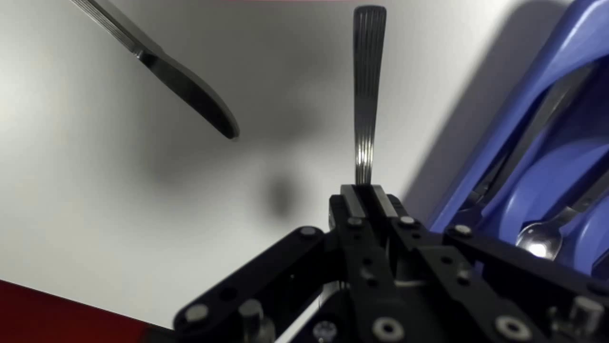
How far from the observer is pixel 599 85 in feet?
0.735

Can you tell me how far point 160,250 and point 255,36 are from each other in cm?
26.2

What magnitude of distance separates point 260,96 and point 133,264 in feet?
0.884

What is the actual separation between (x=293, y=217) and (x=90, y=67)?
22.5 centimetres

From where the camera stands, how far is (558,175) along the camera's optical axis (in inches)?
10.49

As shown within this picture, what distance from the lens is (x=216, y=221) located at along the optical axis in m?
0.342

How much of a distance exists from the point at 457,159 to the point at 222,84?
0.206 meters

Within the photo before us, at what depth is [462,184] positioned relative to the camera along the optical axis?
23.6 centimetres

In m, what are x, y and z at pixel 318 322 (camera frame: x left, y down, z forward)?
(-0.005, 0.037, 0.080)

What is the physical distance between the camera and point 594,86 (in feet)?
0.742

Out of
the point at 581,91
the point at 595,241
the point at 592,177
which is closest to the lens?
the point at 581,91

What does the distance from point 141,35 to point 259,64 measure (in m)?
0.098

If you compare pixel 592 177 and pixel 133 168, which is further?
pixel 133 168

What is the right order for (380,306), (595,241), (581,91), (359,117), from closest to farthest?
(380,306), (359,117), (581,91), (595,241)

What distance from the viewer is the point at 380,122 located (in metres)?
0.268

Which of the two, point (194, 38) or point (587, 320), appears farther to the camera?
point (194, 38)

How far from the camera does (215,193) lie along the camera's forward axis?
32.4 centimetres

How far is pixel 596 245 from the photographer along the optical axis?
283mm

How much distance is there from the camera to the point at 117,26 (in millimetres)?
258

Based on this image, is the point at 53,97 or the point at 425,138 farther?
the point at 53,97

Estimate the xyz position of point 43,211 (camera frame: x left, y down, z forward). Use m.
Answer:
(0.291, 0.046, 0.371)

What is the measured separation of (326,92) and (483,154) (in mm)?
123

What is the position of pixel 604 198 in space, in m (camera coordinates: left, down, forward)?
(-0.249, 0.022, 0.267)
